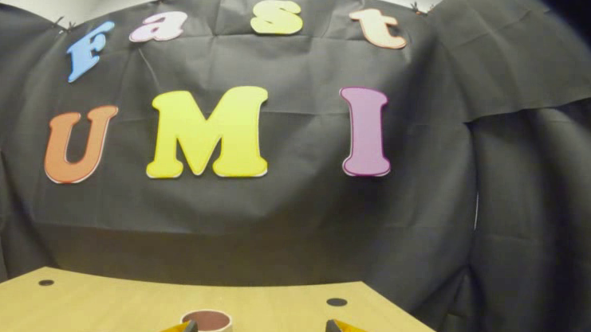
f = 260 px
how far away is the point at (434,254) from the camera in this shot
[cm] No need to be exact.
Estimated at 72 centimeters.
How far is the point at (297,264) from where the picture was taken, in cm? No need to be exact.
It's roughly 68 centimeters from the lens.
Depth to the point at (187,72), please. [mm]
Roughly 741 millimeters.
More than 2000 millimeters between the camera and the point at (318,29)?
no
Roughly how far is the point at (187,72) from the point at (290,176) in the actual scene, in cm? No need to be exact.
roughly 51 centimeters
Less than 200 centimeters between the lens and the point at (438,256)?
yes
